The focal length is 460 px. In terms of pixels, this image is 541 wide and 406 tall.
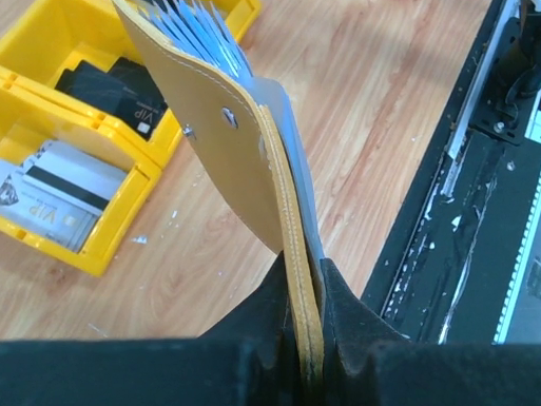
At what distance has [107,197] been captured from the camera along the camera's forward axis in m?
0.466

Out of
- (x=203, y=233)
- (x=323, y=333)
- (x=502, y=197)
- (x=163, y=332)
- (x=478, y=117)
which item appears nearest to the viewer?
(x=323, y=333)

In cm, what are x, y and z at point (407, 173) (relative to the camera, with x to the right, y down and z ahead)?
(16.0, -3.4, 51.8)

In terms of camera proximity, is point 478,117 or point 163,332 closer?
point 163,332

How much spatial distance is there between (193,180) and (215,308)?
137 millimetres

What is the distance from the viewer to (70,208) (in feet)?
1.513

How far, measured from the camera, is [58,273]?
45.3 cm

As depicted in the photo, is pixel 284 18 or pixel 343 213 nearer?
pixel 343 213

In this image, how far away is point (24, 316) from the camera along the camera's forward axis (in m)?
0.438

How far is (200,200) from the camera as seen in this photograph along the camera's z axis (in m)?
0.488

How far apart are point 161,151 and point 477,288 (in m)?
0.361

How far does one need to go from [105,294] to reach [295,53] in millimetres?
351

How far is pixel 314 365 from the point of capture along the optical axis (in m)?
0.087

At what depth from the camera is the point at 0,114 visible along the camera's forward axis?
0.469 meters

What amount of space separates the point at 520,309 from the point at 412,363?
0.520m

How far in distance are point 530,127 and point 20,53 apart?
22.94 inches

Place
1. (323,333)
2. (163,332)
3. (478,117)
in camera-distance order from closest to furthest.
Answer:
(323,333)
(163,332)
(478,117)

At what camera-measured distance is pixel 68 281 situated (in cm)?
45.1

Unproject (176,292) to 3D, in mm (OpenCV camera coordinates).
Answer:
(-90, 88, 454)

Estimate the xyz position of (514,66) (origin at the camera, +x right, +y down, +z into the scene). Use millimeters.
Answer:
(298, -167, 531)

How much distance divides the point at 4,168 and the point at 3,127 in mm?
43

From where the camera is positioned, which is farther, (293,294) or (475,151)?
(475,151)

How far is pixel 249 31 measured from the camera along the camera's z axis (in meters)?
0.571
